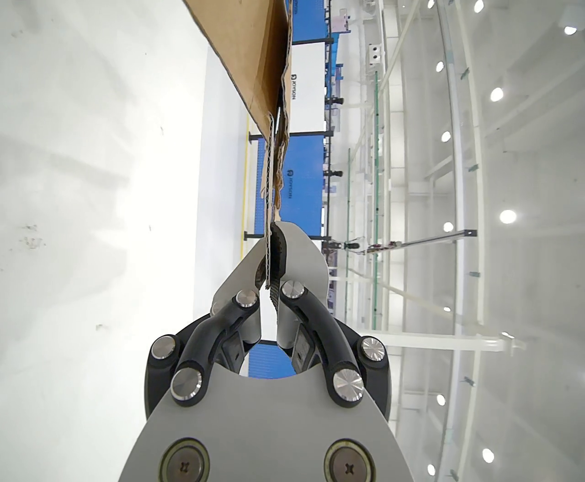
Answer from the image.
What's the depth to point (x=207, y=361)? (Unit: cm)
about 6.4 centimeters
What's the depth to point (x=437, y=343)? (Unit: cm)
about 296.2 centimeters
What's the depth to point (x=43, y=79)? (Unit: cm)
about 20.0 centimeters
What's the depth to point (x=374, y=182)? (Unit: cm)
about 470.4 centimeters
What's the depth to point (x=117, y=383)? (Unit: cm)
about 30.3 centimeters
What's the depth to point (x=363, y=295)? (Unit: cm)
about 476.8 centimeters
